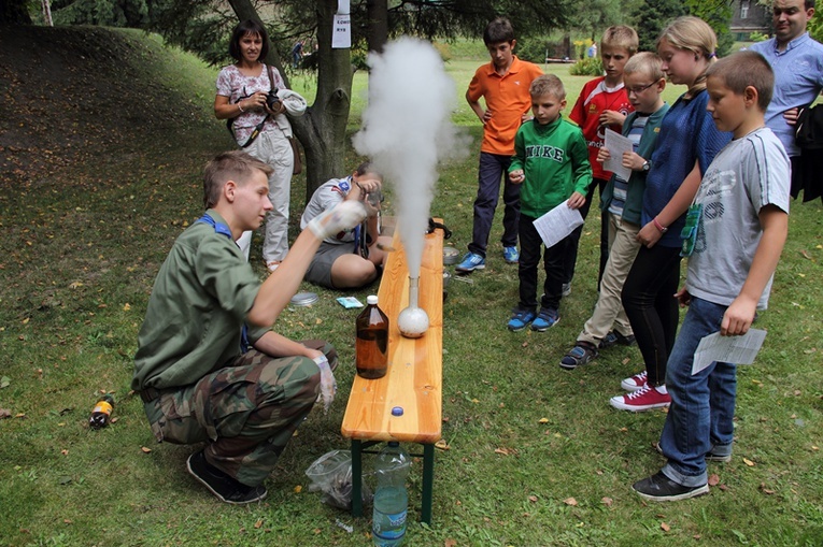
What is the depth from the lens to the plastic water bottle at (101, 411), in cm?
360.2
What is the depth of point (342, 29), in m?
6.33
